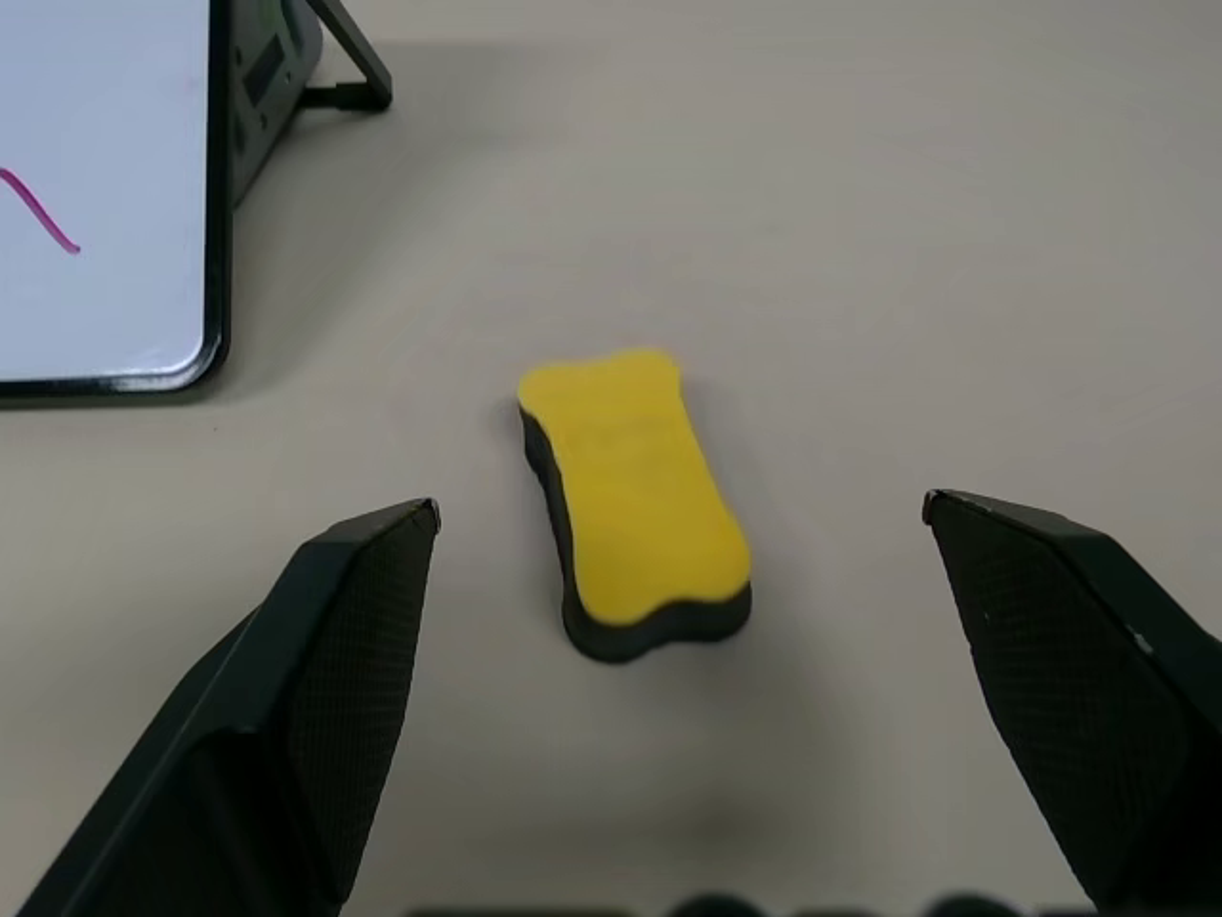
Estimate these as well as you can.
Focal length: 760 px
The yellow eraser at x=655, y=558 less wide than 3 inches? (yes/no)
yes
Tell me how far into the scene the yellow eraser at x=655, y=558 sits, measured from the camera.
15.6 centimetres
